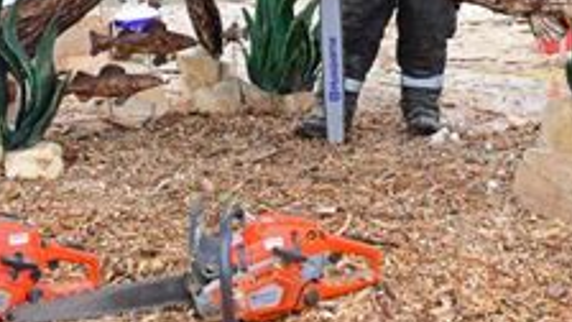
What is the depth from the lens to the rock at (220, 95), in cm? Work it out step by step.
Edges: (189, 96), (243, 96)
Real span across the view ~ 25.0 cm
Apparent span = 243 - 189 = 54 px
Focal length ~ 950 px
Depth = focal length * real span / apparent span = 950 * 25.0 / 54 = 439.8 cm
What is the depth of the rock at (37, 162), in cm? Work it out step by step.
Edges: (2, 162), (64, 161)
Real span across the view ~ 21.6 cm
Apparent span = sqrt((64 - 2)**2 + (162 - 161)**2) = 62 px
Depth = focal length * real span / apparent span = 950 * 21.6 / 62 = 331.0 cm
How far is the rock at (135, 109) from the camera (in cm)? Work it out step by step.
Edges: (109, 121), (172, 96)
Real span across the view ~ 31.3 cm
Apparent span = sqrt((172 - 109)**2 + (121 - 96)**2) = 68 px
Depth = focal length * real span / apparent span = 950 * 31.3 / 68 = 437.3 cm
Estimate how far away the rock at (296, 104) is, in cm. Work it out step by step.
Edges: (280, 104), (316, 104)
Real span across the view ~ 16.6 cm
Apparent span = 316 - 280 = 36 px
Depth = focal length * real span / apparent span = 950 * 16.6 / 36 = 438.1 cm
